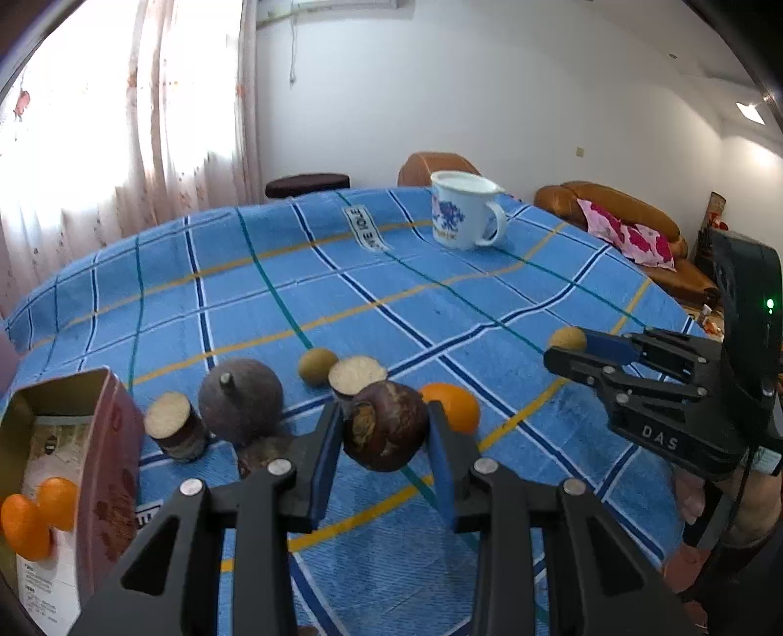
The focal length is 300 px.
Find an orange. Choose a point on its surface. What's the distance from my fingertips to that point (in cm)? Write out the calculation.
Where the fingertips would meet: at (382, 412), depth ~ 13.1 cm
Orange: at (453, 405), depth ~ 15.3 cm
Forward = object depth - fingertip depth = 15.3 - 13.1 = 2.2 cm
Right of the fingertips ~ 3.8 cm
Down from the fingertips ~ 0.3 cm
Distance = sqrt(forward**2 + right**2 + down**2) = sqrt(2.2**2 + 3.8**2 + 0.3**2) = 4.4 cm
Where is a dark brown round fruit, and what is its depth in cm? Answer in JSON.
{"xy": [384, 434], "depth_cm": 10.5}
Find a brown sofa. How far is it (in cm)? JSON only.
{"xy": [624, 215], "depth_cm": 186.7}
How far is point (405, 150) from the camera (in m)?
2.079
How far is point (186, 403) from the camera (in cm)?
14.0
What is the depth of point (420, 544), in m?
0.115
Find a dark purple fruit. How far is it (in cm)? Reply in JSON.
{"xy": [241, 398], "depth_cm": 13.5}
